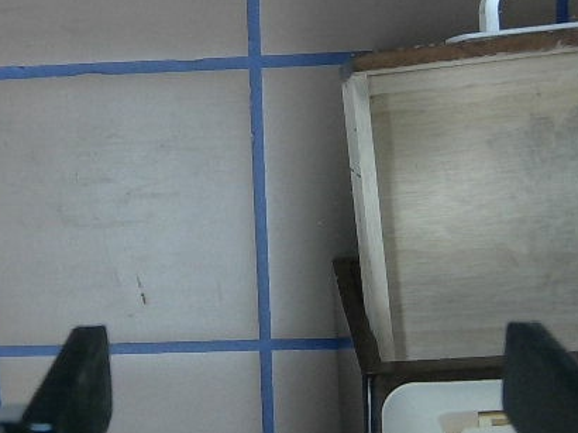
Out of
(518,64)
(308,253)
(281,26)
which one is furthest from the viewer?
(308,253)

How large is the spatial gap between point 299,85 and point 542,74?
0.609ft

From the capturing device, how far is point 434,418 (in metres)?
0.308

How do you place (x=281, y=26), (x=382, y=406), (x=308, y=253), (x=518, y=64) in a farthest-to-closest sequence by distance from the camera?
(x=308, y=253) > (x=281, y=26) > (x=518, y=64) > (x=382, y=406)

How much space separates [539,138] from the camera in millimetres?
407

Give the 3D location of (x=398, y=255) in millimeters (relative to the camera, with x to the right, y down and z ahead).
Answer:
(68, 24, 418)

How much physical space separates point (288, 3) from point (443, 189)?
0.199m

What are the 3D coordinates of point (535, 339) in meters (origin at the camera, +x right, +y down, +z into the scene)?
(0.049, 0.024, 0.135)

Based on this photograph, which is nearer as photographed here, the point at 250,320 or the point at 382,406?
the point at 382,406

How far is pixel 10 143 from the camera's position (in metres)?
0.524

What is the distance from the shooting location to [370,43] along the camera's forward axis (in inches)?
20.09

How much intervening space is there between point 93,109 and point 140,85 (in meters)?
0.043

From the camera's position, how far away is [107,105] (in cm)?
51.9

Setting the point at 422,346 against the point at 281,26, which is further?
the point at 281,26

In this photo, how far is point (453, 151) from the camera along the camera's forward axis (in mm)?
408

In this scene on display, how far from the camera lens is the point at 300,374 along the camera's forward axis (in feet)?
1.860

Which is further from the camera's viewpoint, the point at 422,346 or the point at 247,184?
the point at 247,184

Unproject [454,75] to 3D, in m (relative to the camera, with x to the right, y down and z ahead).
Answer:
(0.099, -0.085, 0.396)

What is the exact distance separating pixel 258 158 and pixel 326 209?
0.069m

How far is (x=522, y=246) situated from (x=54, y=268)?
36.5 cm

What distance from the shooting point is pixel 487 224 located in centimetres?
41.4

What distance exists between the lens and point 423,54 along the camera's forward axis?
1.112 ft

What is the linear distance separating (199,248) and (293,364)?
4.97 inches
